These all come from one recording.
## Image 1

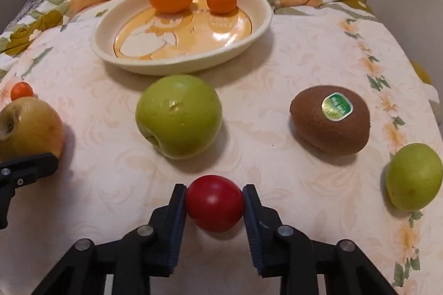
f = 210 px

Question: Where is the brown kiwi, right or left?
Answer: right

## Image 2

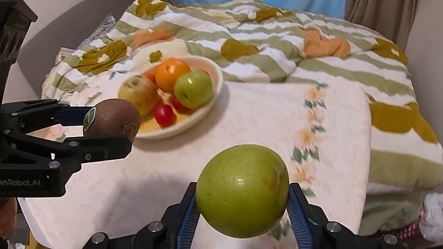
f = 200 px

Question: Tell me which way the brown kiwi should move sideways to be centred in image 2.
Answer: right

